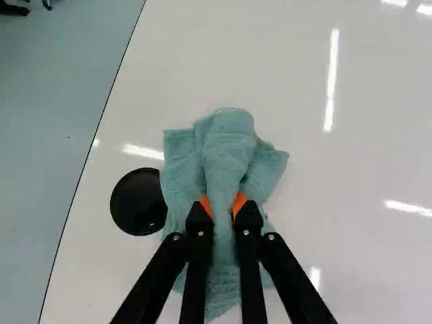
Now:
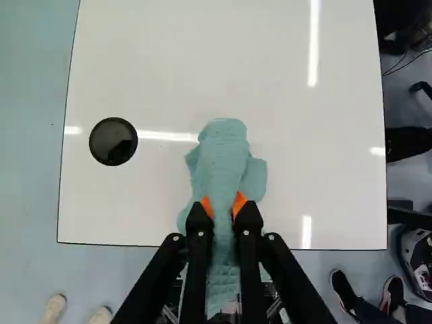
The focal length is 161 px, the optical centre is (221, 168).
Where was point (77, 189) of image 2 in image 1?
[75, 268]
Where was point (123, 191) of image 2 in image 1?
hidden
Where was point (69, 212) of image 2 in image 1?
[57, 300]
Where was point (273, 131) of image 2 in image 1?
[361, 226]
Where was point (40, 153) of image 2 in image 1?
[48, 166]
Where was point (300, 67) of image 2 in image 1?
[391, 145]
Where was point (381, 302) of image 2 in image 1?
out of view
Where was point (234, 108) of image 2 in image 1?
[309, 186]
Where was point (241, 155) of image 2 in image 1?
moved
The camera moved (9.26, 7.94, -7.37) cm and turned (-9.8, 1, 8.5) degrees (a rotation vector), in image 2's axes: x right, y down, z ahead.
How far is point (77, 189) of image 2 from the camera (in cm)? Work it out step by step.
In image 1: (75, 268)
Lens distortion: too large to triangulate
Estimated depth ~ 28.9 cm
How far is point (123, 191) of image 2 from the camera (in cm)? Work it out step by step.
In image 1: hidden, so can't triangulate
Estimated depth ~ 28.8 cm
